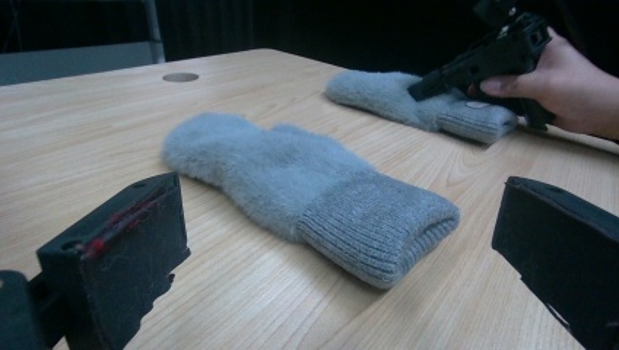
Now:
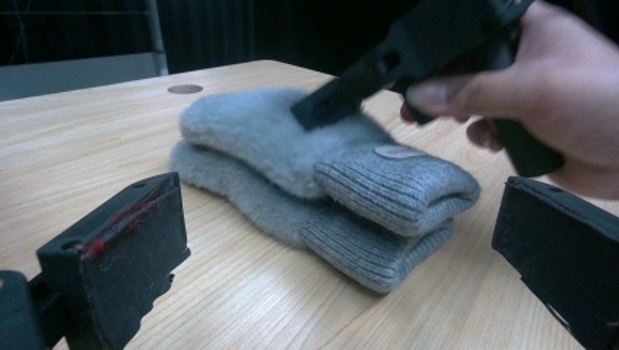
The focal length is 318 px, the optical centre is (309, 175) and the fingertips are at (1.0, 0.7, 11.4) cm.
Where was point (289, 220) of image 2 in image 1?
[285, 214]
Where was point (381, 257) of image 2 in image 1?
[382, 251]
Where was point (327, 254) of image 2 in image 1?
[325, 248]
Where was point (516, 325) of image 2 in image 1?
[524, 325]
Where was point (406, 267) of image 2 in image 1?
[409, 261]
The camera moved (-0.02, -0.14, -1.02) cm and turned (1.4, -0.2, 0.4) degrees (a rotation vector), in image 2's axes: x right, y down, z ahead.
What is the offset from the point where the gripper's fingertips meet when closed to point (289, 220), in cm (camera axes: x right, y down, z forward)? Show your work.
Match in image 1: (285, 214)
Lens distortion: small
Corrected for the turn = (285, 214) rotated by (-1.4, 0.2, -0.4) degrees = (286, 222)
Disparity in x = 286 - 289 = -3 px, too small to triangulate
Depth by eye ≈ 19.8 cm
Right of the camera = (x - centre x) · depth / focal length = (289 - 309) · 19.8 / 318 = -1.2 cm
Down from the camera = (y - centre y) · depth / focal length = (220 - 175) · 19.8 / 318 = 2.8 cm
Offset = (right, down, depth) - fingertips = (-1.2, 2.8, 19.8) - (1.0, 0.7, 11.4) = (-2.2, 2.1, 8.4) cm
If I closed now, would that point be between the fingertips? no
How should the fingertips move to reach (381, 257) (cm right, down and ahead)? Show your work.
Match in image 1: (382, 251)
Lens distortion: small
Corrected for the turn = (382, 251) rotated by (-1.4, 0.2, -0.4) degrees = (384, 259)
Disparity in x = 384 - 381 = 3 px, too small to triangulate
Depth by eye ≈ 16.3 cm
Right of the camera = (x - centre x) · depth / focal length = (381 - 309) · 16.3 / 318 = 3.7 cm
Down from the camera = (y - centre y) · depth / focal length = (257 - 175) · 16.3 / 318 = 4.2 cm
Offset = (right, down, depth) - fingertips = (3.7, 4.2, 16.3) - (1.0, 0.7, 11.4) = (2.7, 3.5, 4.9) cm
If I closed now, would that point be between the fingertips? no
